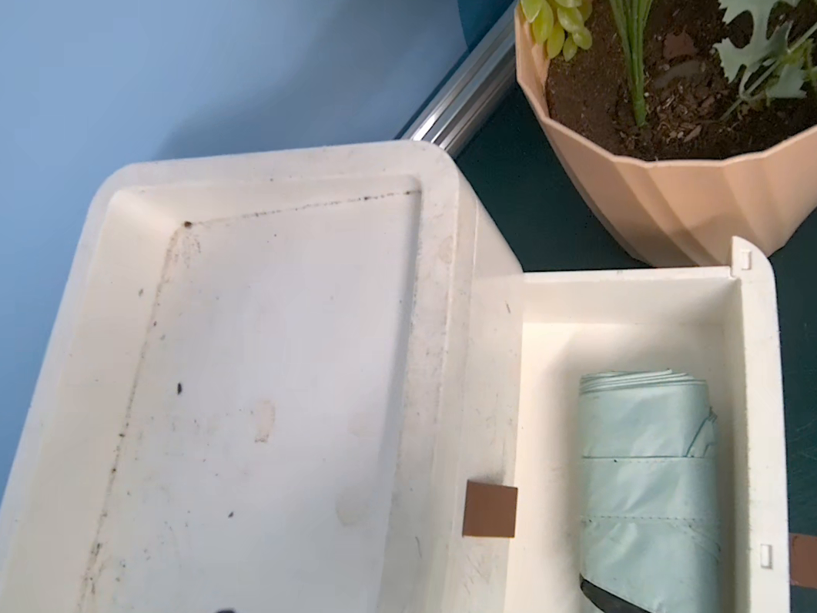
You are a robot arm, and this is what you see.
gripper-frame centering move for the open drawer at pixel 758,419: 5.7 in to the right and 2.1 in down
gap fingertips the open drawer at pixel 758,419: 7.7 in
